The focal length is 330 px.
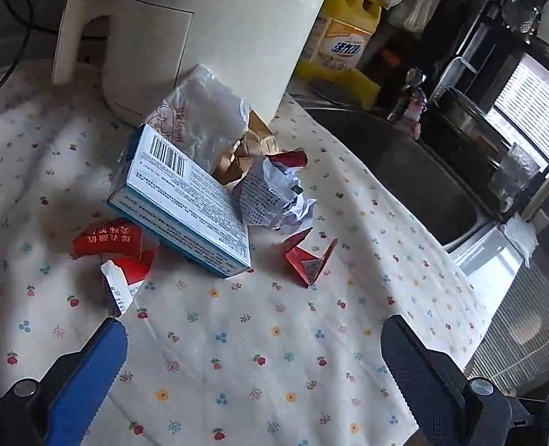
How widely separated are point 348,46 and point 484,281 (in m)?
0.491

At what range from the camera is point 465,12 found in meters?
0.552

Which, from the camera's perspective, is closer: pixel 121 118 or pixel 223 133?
pixel 223 133

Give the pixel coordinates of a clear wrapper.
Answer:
(204, 116)

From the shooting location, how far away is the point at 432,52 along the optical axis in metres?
0.629

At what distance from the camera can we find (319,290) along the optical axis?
261 millimetres

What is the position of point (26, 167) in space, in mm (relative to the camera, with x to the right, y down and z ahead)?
(-213, -49, 223)

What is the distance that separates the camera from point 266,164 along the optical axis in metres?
0.257

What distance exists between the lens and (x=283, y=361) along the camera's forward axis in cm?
20.6

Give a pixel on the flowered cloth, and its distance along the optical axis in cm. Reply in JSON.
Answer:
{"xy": [231, 368], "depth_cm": 18.9}

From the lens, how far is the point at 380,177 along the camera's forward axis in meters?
0.695

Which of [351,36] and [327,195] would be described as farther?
[351,36]

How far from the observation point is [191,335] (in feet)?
0.639

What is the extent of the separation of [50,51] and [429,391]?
1.747 feet

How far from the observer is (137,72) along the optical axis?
0.864 feet

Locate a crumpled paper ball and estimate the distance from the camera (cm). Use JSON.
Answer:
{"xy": [274, 199], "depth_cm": 24.1}

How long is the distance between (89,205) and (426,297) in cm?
31.2

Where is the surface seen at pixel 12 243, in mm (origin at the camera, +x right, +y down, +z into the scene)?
(-178, 14, 173)

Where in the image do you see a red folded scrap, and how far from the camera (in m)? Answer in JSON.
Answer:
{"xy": [309, 261], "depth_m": 0.273}

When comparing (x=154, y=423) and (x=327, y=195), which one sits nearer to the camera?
(x=154, y=423)

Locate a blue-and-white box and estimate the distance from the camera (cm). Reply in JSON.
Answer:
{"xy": [181, 202], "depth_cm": 19.5}

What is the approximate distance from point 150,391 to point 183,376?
0.073 feet
